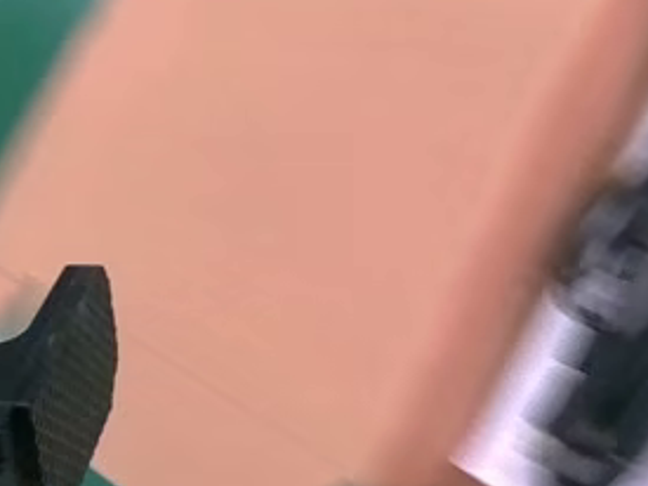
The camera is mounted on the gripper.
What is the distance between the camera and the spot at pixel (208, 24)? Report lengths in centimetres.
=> 40.0 cm
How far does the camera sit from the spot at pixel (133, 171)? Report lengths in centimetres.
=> 39.8 cm
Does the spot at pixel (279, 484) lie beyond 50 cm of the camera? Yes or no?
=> no
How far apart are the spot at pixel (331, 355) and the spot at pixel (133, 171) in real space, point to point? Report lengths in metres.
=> 0.118 m
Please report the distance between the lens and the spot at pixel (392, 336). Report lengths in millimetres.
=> 324 mm
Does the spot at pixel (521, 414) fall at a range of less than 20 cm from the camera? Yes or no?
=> no
